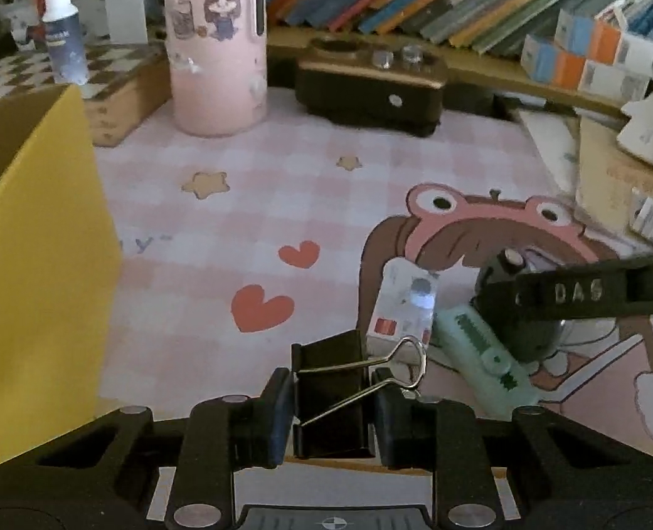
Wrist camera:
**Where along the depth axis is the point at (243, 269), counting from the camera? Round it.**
Depth: 28 centimeters.

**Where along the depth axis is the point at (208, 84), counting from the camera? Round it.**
Depth: 35 centimeters.

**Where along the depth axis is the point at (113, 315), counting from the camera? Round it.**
Depth: 24 centimeters.

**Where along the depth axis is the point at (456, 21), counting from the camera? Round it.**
Depth: 47 centimeters.

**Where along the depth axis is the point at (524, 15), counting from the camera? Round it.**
Depth: 44 centimeters.

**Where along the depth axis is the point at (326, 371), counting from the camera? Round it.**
Depth: 13 centimeters.

